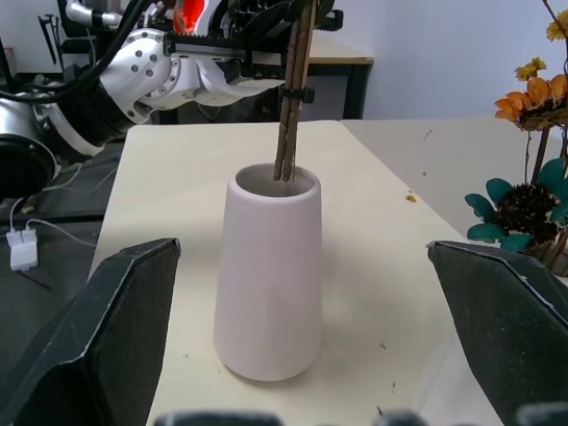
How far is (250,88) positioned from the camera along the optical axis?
0.271 m

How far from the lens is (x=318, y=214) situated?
0.260m

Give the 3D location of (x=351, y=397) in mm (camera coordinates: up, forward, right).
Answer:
(-132, 291, 48)

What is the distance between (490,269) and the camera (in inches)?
3.13

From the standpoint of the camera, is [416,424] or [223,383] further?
[223,383]

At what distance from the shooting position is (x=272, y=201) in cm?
23.3

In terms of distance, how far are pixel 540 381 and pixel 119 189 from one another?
54.0cm

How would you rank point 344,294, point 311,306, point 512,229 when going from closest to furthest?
point 512,229 < point 311,306 < point 344,294

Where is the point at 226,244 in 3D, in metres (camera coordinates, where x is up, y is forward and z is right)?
(-0.020, 0.262, -0.037)

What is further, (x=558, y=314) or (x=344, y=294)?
(x=344, y=294)

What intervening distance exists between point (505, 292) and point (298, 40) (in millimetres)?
166

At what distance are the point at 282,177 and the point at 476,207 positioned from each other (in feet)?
0.370

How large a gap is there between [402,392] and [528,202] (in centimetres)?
18.1

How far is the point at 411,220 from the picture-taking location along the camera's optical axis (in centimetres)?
51.2

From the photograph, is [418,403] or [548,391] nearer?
[548,391]

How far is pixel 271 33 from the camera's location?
222 mm

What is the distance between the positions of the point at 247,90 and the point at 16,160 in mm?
192

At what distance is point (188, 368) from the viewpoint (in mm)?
300

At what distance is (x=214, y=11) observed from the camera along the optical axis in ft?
0.832

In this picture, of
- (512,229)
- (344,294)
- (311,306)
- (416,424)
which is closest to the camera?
(416,424)

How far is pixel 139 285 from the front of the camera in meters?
0.074

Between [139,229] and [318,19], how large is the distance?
1.105 ft

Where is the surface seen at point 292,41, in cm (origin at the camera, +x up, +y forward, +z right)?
(8.7, 20.5, 0.4)
